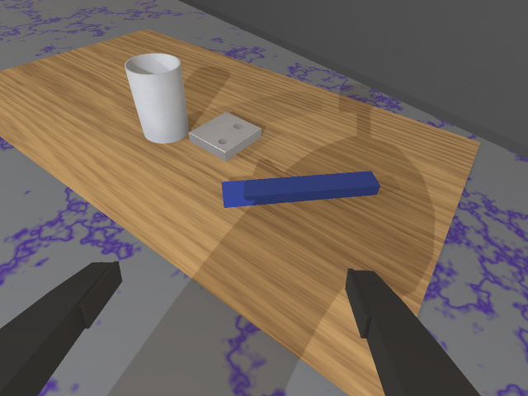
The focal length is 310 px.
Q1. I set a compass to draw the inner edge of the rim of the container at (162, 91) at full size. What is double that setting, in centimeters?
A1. 6

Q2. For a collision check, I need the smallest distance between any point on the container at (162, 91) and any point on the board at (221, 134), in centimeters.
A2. 1

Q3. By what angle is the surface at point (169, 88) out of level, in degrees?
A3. 89

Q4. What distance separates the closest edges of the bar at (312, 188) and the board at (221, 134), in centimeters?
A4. 5

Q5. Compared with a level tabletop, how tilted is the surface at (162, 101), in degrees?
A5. 89

